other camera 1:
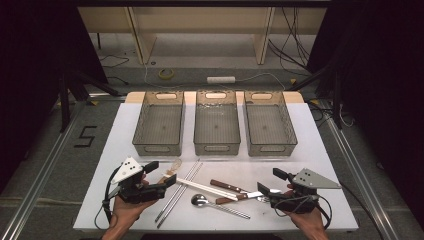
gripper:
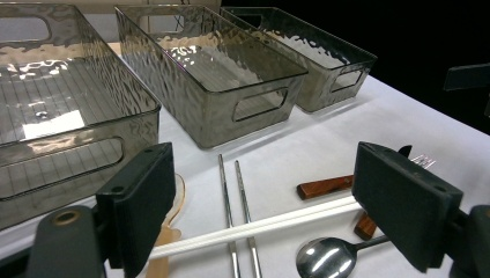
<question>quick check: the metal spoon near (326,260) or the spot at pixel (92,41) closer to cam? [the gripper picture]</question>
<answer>metal spoon near (326,260)</answer>
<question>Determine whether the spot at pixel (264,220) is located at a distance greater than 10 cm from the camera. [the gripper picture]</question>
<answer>yes</answer>
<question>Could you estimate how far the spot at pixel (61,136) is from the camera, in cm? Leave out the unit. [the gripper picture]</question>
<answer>16.2</answer>
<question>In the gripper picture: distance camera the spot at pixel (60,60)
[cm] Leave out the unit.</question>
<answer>35.8</answer>
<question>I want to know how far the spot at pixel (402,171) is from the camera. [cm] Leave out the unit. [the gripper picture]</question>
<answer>6.8</answer>
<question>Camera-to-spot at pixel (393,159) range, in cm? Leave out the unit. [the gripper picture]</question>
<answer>7.4</answer>
